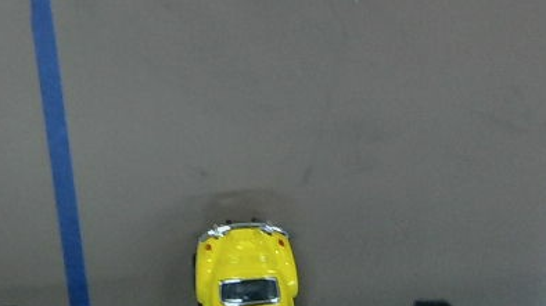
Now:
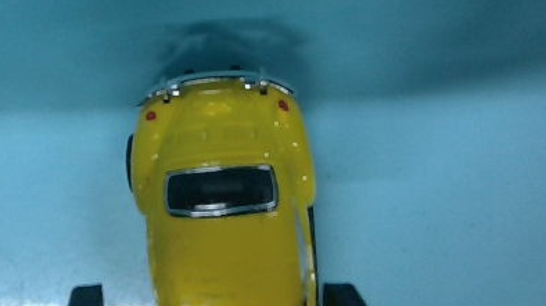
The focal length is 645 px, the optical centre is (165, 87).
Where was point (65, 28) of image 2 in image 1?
out of view
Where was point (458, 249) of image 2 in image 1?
out of view
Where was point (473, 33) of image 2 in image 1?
out of view
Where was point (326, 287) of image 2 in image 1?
on the gripper
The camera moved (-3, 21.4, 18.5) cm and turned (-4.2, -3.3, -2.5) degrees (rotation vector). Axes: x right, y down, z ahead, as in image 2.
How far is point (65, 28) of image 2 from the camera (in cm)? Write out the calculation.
Same point in image 1: out of view, so can't triangulate
Estimated depth ~ 17.6 cm
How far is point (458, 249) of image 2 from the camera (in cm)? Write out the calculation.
Same point in image 1: out of view, so can't triangulate
Estimated depth ~ 18.3 cm
